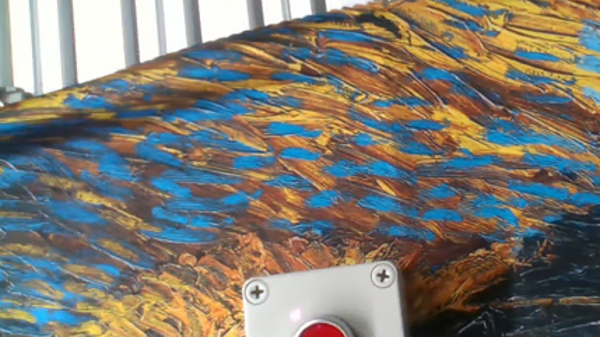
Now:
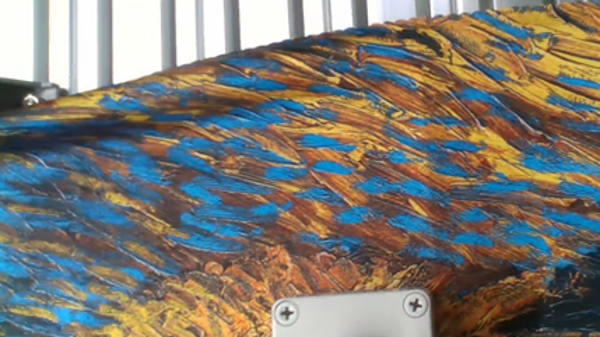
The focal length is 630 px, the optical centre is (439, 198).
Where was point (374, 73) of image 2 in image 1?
[334, 58]
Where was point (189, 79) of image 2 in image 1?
[151, 73]
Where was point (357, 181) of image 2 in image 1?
[325, 165]
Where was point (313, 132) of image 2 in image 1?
[279, 120]
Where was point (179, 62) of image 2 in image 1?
[143, 58]
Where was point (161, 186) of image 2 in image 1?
[131, 182]
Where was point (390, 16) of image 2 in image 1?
[348, 1]
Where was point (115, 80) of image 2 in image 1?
[80, 80]
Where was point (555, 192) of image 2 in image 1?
[519, 164]
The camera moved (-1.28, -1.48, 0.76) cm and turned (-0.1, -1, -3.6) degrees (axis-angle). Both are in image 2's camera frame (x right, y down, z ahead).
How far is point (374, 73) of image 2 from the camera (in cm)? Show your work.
Same point in image 1: (334, 58)
Lens distortion: small
With the camera's turn undone = (334, 58) rotated by (0.1, 1, 3.6) degrees = (354, 51)
Parallax in y = 51 − 73 = -22 px
Pixels from centre = 51 − 198 = -147 px
Depth = (focal length × move down − pixels from centre × move ahead) / parallax = (630 × (-1.48) − (-147) × 0.76) / (-22) = (-932.4 − (-111.72)) / (-22) = -820.68 / (-22) = 37.3 cm
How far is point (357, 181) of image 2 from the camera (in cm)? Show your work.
Same point in image 1: (325, 165)
Lens distortion: small
With the camera's turn undone = (325, 165) rotated by (0.1, 1, 3.6) degrees = (339, 157)
Parallax in y = 157 − 181 = -24 px
Pixels from centre = 157 − 198 = -41 px
Depth = (focal length × move down − pixels from centre × move ahead) / parallax = (630 × (-1.48) − (-41) × 0.76) / (-24) = (-932.4 − (-31.16)) / (-24) = -901.24 / (-24) = 37.6 cm
